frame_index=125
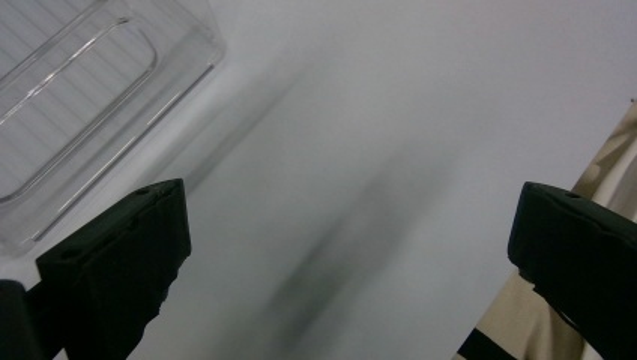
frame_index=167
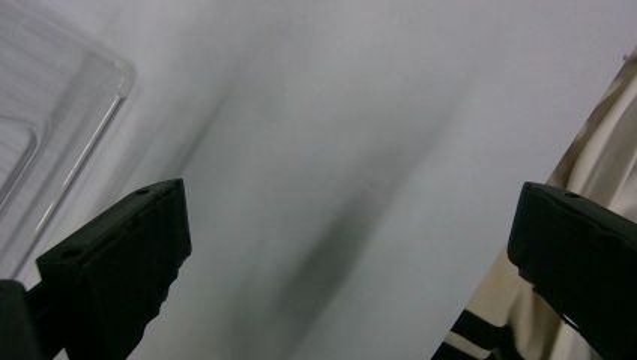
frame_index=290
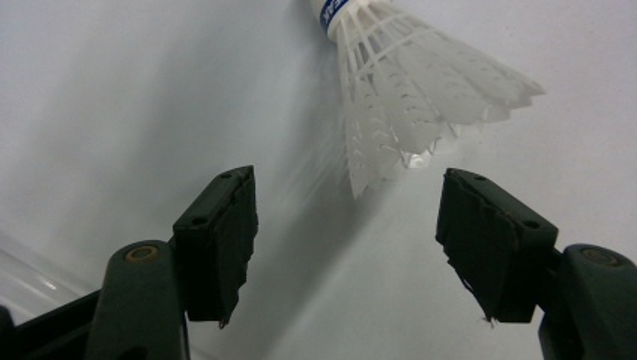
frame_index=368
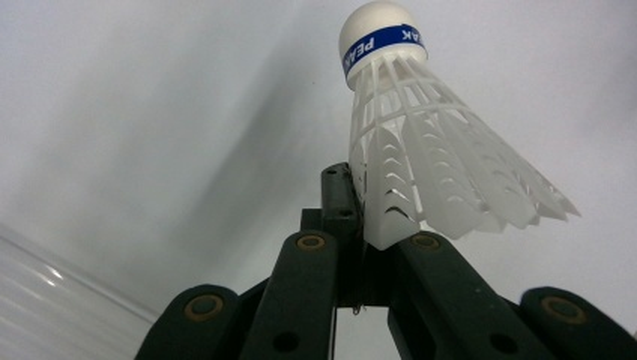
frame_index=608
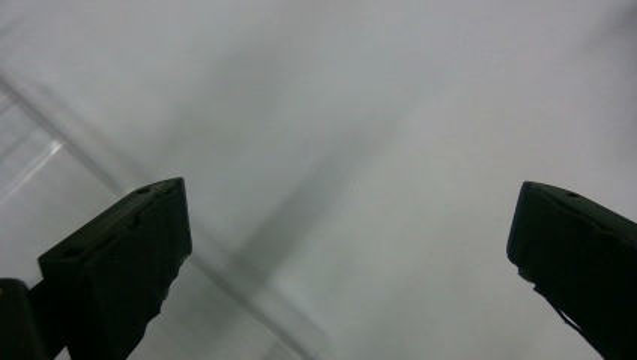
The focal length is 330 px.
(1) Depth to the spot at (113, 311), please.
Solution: 6 centimeters.
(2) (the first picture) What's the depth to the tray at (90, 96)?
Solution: 17 centimeters.
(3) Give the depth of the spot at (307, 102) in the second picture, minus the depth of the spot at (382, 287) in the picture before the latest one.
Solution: 7 centimeters.
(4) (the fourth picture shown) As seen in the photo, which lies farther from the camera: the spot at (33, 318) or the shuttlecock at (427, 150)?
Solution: The spot at (33, 318).
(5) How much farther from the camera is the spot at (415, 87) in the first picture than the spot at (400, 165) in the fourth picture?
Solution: 10 centimeters.
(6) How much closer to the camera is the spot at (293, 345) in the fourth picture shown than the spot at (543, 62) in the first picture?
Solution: 14 centimeters.
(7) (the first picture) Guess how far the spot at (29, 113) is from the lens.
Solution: 17 centimeters.
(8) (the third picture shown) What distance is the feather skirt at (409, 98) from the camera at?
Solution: 11 centimeters.
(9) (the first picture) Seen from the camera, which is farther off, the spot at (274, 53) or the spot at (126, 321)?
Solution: The spot at (274, 53).
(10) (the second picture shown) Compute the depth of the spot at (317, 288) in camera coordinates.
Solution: 16 centimeters.
